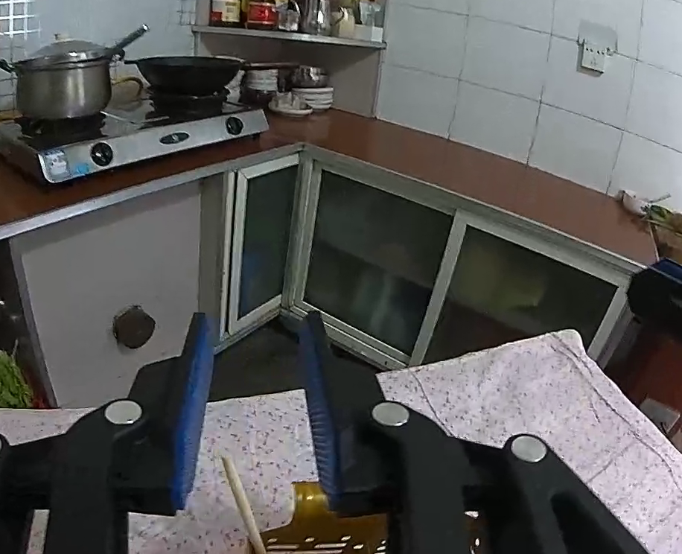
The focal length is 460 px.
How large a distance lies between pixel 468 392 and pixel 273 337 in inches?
48.62

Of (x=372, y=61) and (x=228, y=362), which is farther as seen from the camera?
(x=372, y=61)

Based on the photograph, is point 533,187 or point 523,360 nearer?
point 523,360

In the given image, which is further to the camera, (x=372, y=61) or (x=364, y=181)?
(x=372, y=61)

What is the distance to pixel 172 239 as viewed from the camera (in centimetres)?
116.2

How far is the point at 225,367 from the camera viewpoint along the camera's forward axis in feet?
5.002

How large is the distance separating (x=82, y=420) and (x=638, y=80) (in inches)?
67.89

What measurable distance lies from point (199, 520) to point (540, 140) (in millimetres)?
1603

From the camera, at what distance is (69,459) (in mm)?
63

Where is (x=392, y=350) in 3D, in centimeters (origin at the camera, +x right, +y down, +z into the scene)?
(17.6, 24.4, 152.0)

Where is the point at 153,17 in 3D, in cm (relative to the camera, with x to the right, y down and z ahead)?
(-62.9, -89.7, 131.2)

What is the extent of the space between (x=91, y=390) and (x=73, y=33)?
107.4cm

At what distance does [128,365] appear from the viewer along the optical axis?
1.206 m

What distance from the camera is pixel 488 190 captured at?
4.023 ft

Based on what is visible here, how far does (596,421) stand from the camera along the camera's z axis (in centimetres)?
52.8

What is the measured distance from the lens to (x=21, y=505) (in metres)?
0.059

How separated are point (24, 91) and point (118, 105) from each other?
1.225 feet

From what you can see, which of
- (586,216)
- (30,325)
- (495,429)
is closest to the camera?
(495,429)

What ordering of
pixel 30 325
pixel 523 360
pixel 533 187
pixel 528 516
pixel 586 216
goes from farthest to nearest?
pixel 533 187 → pixel 586 216 → pixel 30 325 → pixel 523 360 → pixel 528 516

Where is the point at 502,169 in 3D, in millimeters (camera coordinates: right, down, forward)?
(559, -343, 1464)

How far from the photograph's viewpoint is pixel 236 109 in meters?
1.256

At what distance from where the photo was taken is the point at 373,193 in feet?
4.425

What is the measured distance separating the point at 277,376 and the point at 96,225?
846 millimetres
